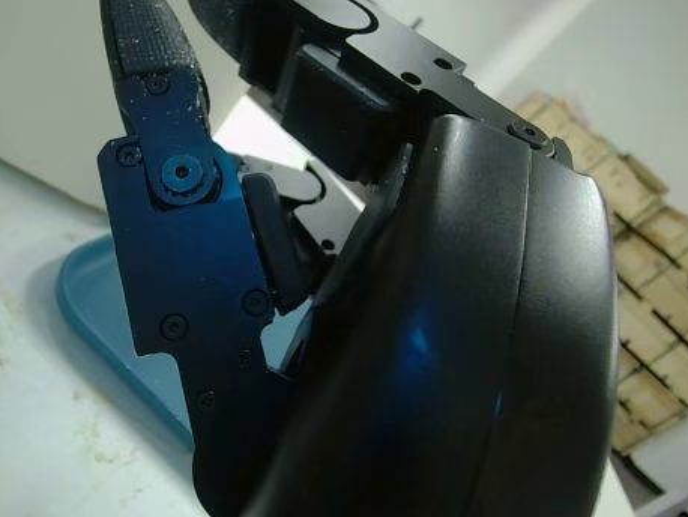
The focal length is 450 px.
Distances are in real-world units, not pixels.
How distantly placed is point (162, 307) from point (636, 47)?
10.565ft

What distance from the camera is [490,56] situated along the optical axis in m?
2.815

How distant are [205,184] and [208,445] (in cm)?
4.1

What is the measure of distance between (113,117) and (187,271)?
20.7cm

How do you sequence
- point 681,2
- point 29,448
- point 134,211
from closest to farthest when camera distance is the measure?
point 134,211 < point 29,448 < point 681,2

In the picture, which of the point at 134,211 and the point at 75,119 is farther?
the point at 75,119

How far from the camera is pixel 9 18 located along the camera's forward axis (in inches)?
7.48

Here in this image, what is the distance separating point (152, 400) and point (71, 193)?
0.451 feet

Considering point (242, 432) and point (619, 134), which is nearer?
point (242, 432)

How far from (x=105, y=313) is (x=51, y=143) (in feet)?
0.348

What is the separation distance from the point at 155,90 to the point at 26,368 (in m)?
0.149

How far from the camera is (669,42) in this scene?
8.316 feet

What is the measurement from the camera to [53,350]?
17.8cm

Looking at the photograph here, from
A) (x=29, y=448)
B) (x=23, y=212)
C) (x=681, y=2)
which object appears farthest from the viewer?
(x=681, y=2)

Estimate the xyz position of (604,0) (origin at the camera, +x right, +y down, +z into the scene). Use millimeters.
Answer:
(1449, -1437, 2550)

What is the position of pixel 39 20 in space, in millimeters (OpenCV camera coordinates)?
(-146, -114, 194)

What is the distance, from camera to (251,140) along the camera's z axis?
43.5 centimetres

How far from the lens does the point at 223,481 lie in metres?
0.069

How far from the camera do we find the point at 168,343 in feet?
0.228

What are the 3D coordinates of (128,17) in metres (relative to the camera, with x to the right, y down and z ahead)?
(-0.039, -0.044, 0.076)

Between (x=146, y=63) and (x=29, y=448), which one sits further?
(x=29, y=448)

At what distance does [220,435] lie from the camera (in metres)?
0.069

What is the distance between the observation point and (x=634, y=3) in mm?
2525
